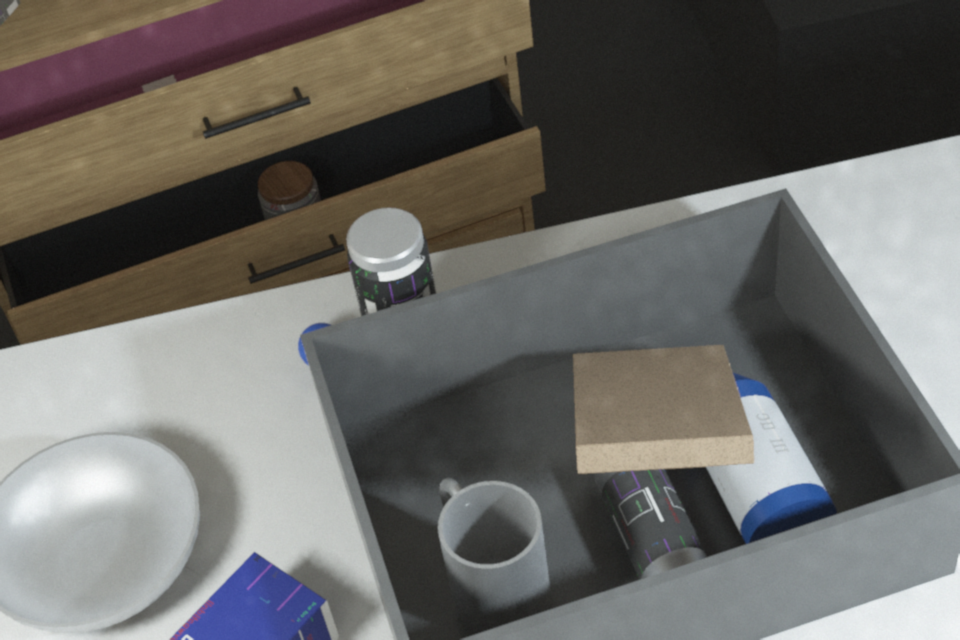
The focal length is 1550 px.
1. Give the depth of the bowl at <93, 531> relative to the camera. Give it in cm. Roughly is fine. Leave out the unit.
122
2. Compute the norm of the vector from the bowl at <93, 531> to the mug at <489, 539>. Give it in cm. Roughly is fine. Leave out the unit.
32
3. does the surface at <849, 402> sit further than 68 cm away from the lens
yep
